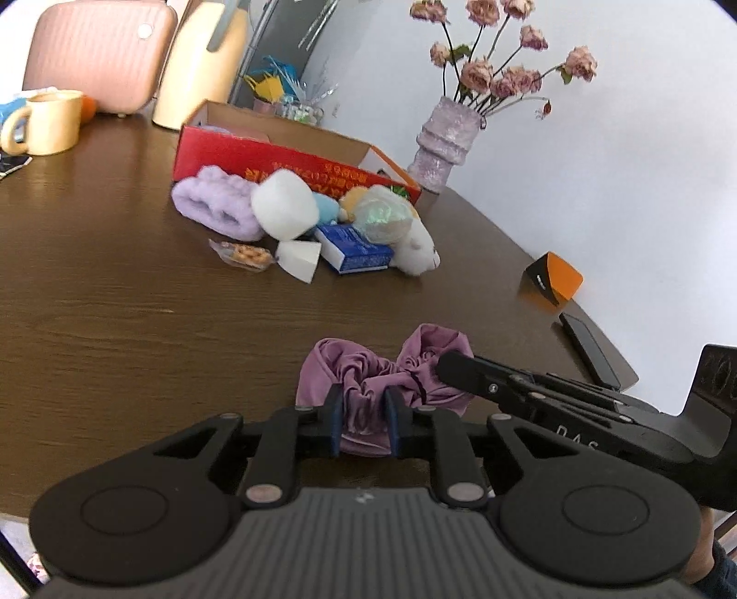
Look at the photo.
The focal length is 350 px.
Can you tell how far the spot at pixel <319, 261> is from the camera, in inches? Approximately 13.4 inches.
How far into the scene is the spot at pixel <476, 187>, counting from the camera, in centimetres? Depth: 97.0 centimetres.
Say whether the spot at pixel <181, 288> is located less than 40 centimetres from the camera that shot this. yep
